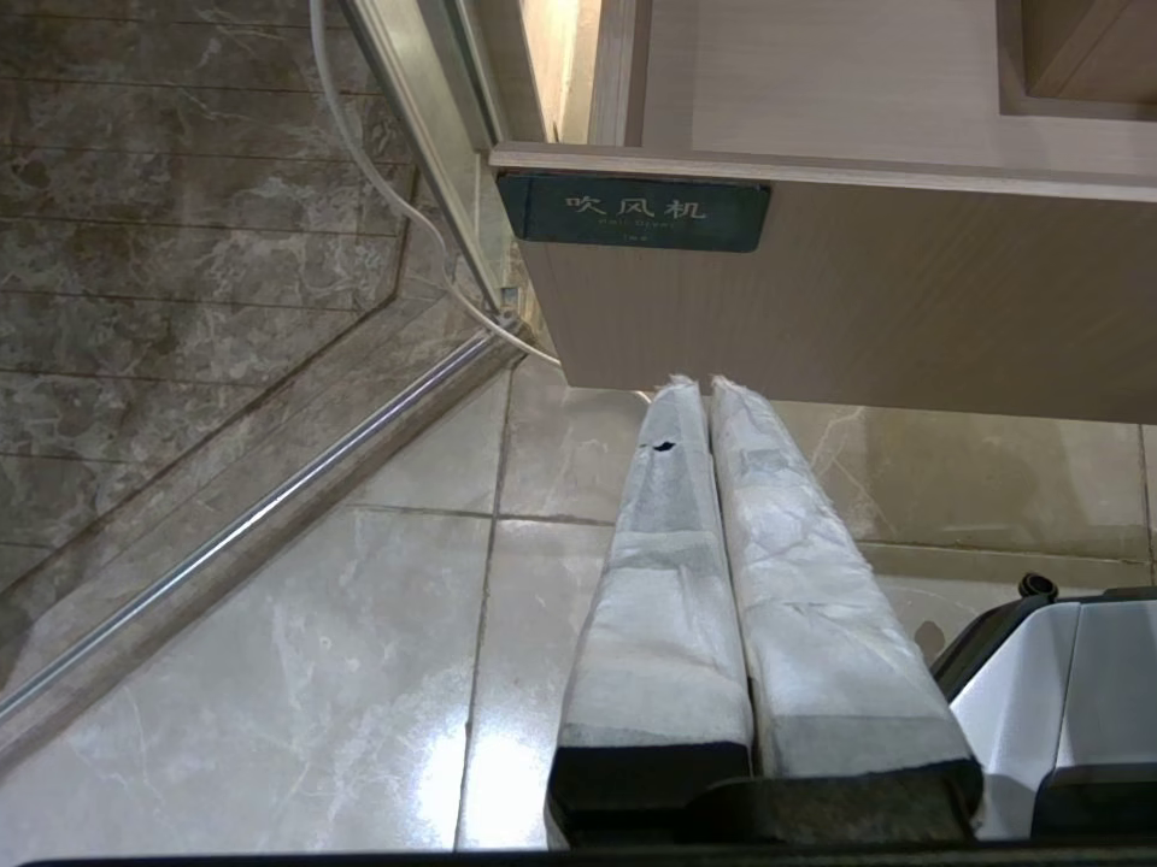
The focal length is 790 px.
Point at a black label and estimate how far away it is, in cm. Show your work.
Pixel: (635, 213)
Edge pixels: (504, 206), (765, 218)
Size in pixels = sqrt((765 - 504)**2 + (218 - 206)**2) = 261 px
Real size ~ 9.5 cm
Depth = focal length * real size / size in pixels = 790 * 9.5 / 261 = 28.8 cm
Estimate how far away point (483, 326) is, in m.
0.688
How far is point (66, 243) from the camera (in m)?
0.753
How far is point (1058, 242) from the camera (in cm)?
28.7
